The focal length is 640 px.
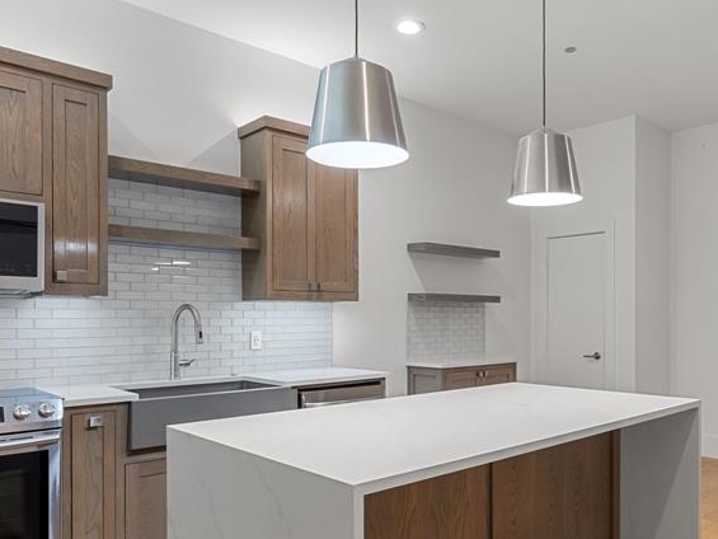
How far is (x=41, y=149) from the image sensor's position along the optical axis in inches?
122

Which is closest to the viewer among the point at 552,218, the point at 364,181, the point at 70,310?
the point at 70,310

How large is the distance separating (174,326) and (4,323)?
804mm

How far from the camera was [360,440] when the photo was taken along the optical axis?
183 centimetres

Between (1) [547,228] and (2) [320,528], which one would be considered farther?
(1) [547,228]

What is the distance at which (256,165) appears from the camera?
3.96m

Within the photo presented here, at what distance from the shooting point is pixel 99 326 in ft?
11.6

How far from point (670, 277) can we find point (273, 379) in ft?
12.7

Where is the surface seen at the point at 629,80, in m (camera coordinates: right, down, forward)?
(1.97, -1.37, 4.59)

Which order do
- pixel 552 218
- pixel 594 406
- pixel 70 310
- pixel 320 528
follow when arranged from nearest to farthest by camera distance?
pixel 320 528, pixel 594 406, pixel 70 310, pixel 552 218

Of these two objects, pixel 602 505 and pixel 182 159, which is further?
pixel 182 159

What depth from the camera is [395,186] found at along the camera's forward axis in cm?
501

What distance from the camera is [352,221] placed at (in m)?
4.21

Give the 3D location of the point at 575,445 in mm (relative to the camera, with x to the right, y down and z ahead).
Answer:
(879, 716, 2486)

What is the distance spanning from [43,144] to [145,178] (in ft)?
2.00

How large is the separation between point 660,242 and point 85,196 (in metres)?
4.58

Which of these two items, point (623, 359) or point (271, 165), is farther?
point (623, 359)

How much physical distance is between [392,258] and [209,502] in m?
3.27

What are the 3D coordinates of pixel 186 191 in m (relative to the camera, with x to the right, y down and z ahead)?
(-0.97, -0.44, 3.88)

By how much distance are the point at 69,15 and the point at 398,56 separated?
6.13 ft

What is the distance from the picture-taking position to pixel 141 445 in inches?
119

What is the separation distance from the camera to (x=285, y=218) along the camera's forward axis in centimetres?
390

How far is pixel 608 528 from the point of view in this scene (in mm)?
2662
